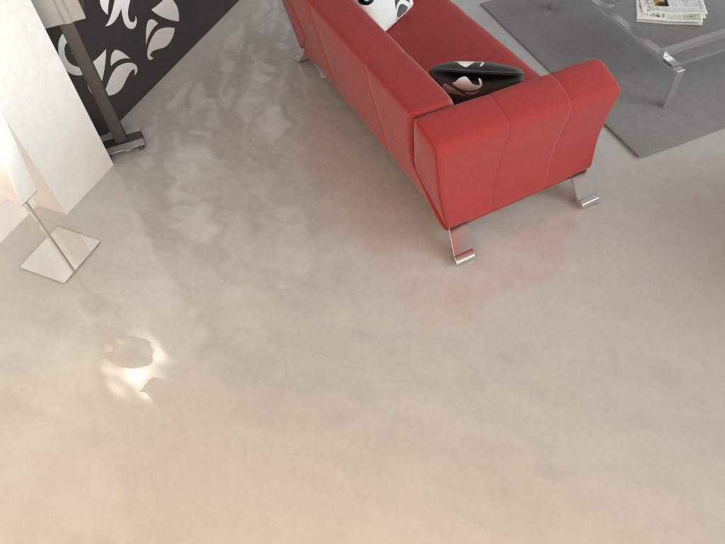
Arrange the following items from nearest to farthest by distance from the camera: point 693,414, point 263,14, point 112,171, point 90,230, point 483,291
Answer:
1. point 693,414
2. point 483,291
3. point 90,230
4. point 112,171
5. point 263,14

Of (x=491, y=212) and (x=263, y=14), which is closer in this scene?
(x=491, y=212)

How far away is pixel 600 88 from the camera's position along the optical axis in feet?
8.52

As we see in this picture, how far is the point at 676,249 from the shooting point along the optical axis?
113 inches

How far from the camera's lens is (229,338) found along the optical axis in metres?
2.73

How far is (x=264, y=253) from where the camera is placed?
302 cm

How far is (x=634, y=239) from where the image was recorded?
2924mm

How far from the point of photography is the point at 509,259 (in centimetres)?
290

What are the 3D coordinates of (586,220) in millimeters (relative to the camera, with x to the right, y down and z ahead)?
(1075, -246, 3013)

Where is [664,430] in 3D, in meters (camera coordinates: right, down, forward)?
(1.13, 0.59, 2.36)

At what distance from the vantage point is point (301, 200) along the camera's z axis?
10.6ft

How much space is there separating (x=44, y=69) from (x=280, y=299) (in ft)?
4.99

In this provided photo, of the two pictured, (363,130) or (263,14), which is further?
(263,14)

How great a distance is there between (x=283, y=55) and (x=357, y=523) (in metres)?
2.94

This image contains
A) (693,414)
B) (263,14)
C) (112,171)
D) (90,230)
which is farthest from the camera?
(263,14)

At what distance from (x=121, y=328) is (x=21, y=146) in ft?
3.21

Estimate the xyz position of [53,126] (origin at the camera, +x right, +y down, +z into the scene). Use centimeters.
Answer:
(-149, -70, 303)

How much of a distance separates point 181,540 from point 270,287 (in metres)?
1.12

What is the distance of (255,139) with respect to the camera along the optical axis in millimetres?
3533

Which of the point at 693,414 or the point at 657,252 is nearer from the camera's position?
the point at 693,414

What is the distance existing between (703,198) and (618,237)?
1.68 feet

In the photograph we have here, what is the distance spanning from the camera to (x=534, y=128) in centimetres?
256

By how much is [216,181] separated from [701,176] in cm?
249
